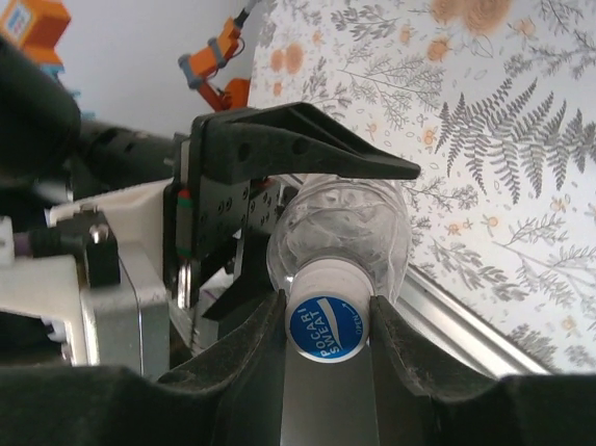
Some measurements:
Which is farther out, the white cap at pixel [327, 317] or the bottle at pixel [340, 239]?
the bottle
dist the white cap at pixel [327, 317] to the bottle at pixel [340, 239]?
46 millimeters
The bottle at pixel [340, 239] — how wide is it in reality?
62 millimeters
